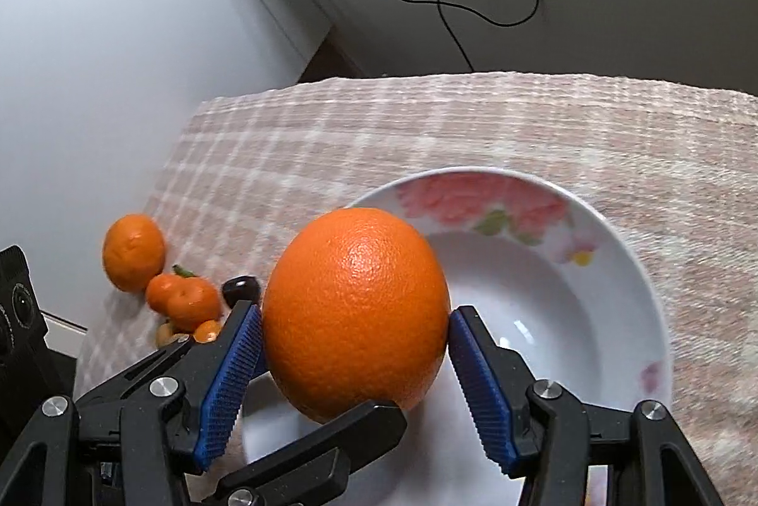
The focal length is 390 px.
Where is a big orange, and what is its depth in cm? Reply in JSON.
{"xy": [354, 307], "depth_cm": 10.2}
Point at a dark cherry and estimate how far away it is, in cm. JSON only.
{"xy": [240, 288], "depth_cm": 23.1}
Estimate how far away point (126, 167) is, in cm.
43.5
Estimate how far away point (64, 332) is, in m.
0.38
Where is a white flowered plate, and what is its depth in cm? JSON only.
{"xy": [568, 319], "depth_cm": 12.3}
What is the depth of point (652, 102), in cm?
15.0
